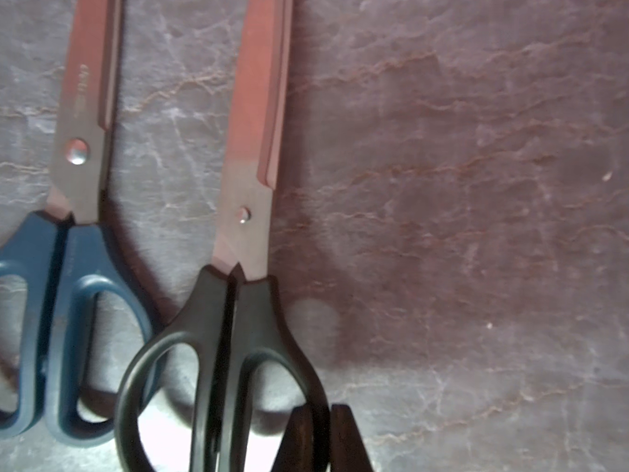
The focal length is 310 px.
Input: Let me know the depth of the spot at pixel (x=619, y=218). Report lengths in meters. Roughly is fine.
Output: 0.11 meters
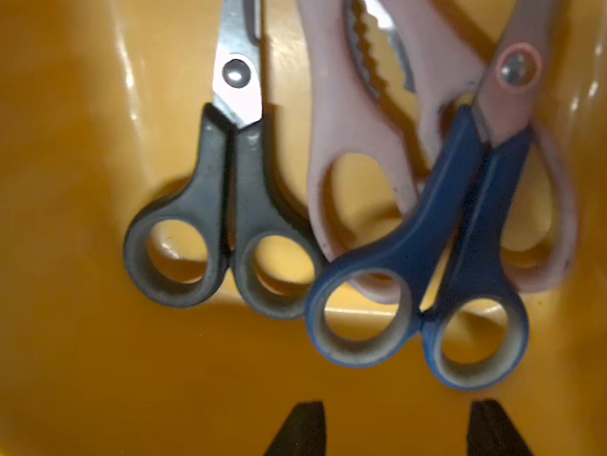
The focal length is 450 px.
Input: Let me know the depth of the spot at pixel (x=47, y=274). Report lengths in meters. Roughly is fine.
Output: 0.14 meters
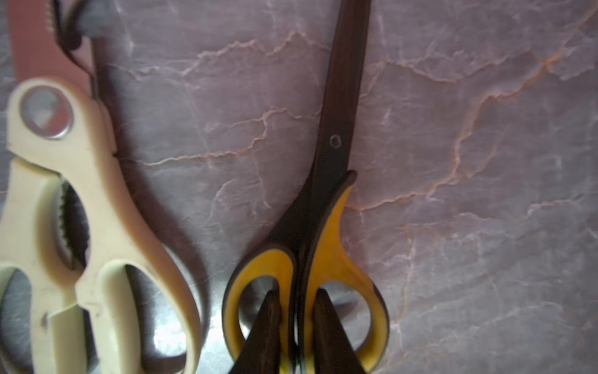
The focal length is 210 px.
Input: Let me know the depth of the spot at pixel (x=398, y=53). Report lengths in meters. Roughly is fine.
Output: 0.09 meters
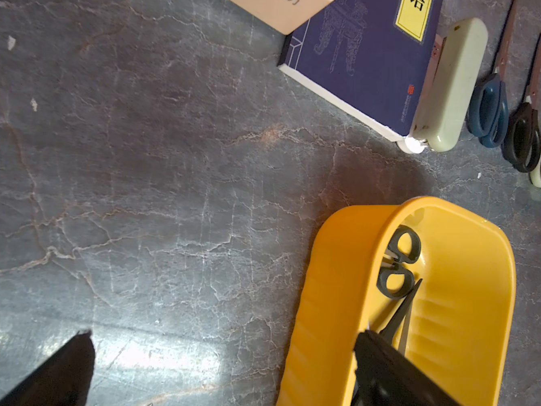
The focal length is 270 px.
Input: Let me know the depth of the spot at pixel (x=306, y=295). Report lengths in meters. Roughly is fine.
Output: 0.21 meters
